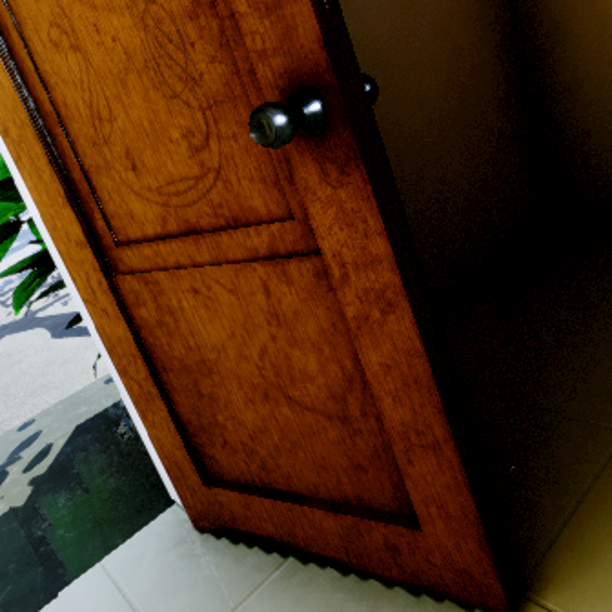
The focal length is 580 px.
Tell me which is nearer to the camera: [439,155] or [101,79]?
[101,79]

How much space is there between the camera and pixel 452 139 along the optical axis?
2.30 m

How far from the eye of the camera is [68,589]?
1.78m

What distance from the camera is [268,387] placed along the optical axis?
4.22ft

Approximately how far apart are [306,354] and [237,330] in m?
0.18

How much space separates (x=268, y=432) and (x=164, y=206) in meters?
0.54

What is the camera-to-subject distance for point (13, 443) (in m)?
3.36

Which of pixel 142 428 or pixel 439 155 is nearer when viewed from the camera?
pixel 142 428

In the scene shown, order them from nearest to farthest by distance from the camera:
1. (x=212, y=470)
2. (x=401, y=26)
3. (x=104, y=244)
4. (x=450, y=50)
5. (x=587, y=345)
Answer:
(x=104, y=244) → (x=212, y=470) → (x=587, y=345) → (x=401, y=26) → (x=450, y=50)

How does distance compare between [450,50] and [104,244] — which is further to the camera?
[450,50]

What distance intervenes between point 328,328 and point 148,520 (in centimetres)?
112

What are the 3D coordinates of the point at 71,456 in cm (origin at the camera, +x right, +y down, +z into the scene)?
(-86, 54, 249)

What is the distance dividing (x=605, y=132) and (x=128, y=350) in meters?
2.13

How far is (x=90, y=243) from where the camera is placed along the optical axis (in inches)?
55.1

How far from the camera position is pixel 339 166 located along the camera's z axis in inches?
34.1

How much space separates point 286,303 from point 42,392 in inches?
146

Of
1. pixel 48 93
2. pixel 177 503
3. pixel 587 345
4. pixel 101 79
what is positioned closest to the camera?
pixel 101 79

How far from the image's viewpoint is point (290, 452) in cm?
136

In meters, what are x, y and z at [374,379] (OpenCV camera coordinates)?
(0.13, 0.12, 1.05)

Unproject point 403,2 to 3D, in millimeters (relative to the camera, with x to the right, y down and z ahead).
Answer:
(374, -1177, 2079)

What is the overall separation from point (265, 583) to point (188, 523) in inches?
15.7

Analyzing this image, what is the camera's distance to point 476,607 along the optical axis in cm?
120

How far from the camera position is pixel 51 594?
5.88 feet
